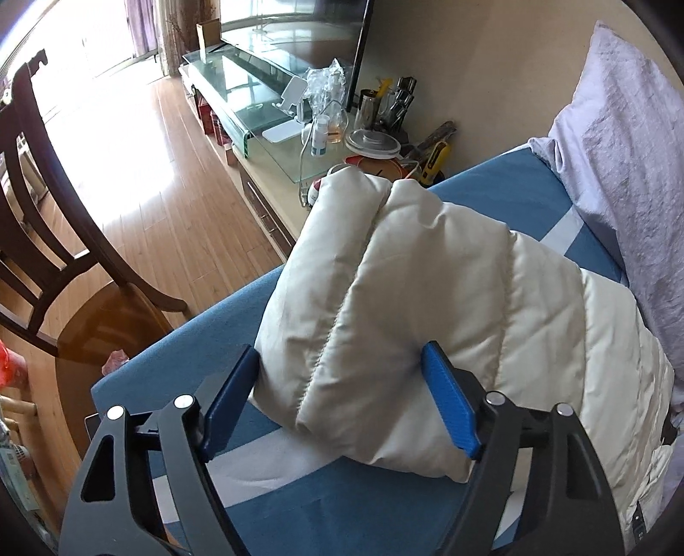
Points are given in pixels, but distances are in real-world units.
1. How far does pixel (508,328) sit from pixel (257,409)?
roughly 14.2 centimeters
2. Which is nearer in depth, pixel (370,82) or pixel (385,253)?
pixel (385,253)
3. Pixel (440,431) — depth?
Maybe 10.0 centimeters.
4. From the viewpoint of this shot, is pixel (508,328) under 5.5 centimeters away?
no
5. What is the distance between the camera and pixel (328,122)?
It's 52.1 centimeters away.
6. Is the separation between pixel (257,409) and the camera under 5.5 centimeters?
no
